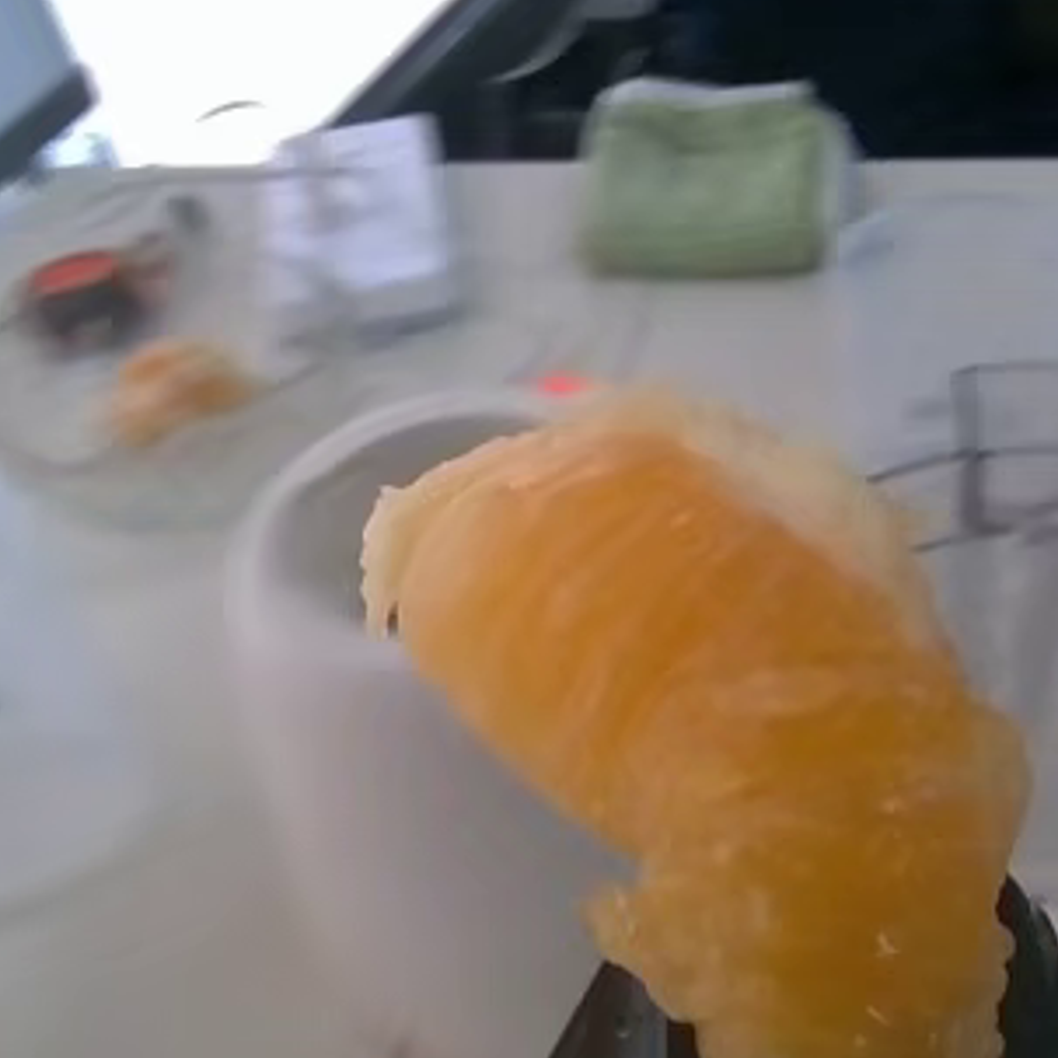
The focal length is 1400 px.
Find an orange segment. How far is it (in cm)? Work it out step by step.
Location: (665, 605)
Edge pixels: (652, 988), (1025, 791)
Span in the image = sqrt((1025 - 652)^2 + (988 - 791)^2) = 422 px
Actual span: about 2.1 cm
Distance = focal length * actual span / span in the image = 1400 * 2.1 / 422 = 7.0 cm
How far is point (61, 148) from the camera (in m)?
0.978
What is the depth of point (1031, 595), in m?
0.282
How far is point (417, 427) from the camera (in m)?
0.339
